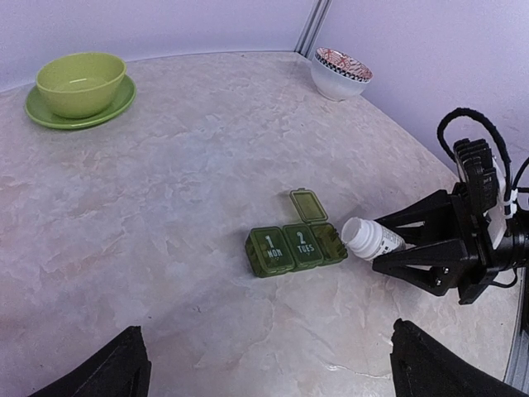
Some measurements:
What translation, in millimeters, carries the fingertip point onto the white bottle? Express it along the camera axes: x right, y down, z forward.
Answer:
(81, -19, 132)
